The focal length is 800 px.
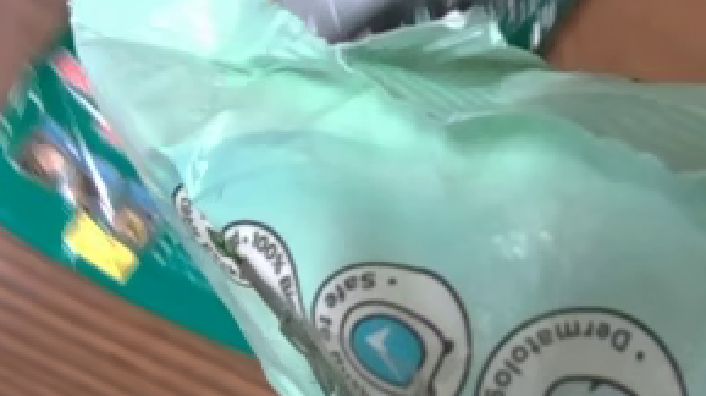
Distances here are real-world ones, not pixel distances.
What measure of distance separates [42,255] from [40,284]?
0.011 meters

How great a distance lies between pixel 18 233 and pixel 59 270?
0.078 feet

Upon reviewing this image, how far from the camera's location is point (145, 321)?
12.03 inches

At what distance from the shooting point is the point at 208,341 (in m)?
0.307

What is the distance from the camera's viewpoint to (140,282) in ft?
0.933

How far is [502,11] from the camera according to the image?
10.66 inches

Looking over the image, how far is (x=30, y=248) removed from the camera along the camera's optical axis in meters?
0.301

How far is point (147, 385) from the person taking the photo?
31.1 cm

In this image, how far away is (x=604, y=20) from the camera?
28.0cm

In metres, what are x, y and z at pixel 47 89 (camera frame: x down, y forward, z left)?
(-0.034, 0.275, 0.094)

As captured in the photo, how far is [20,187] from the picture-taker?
0.281m

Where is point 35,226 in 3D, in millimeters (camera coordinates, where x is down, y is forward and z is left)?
(10, 283, 102)

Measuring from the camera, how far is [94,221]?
0.921 ft

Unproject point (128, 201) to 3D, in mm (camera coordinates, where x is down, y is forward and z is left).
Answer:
(2, 278, 72)
